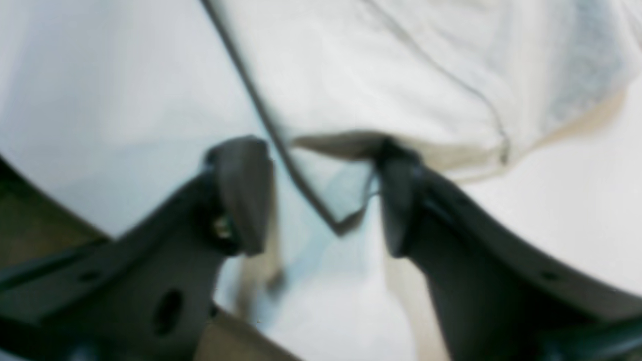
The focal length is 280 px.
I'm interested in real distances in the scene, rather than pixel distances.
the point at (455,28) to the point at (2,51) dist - 21.7cm
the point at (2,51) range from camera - 13.1cm
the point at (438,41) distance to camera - 13.1cm
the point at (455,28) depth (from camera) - 13.1cm
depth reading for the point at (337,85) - 12.9cm
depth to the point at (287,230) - 13.4cm
